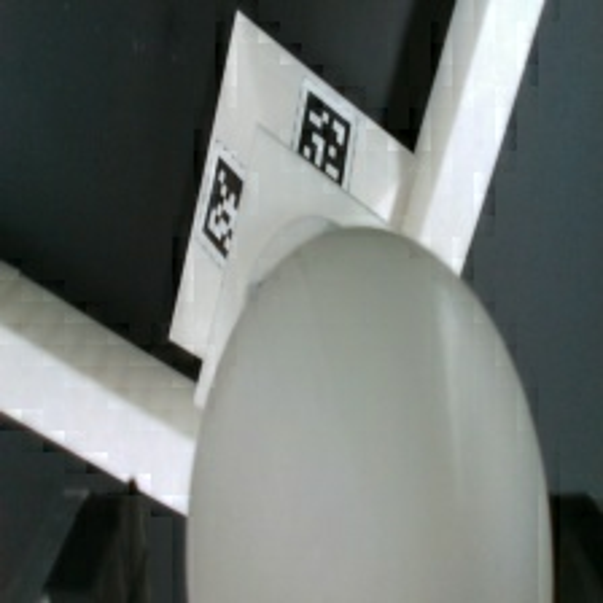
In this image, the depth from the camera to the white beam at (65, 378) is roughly 6.5 inches.
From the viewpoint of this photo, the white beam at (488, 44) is 6.3 inches away.
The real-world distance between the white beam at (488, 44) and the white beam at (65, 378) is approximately 7.0 inches.
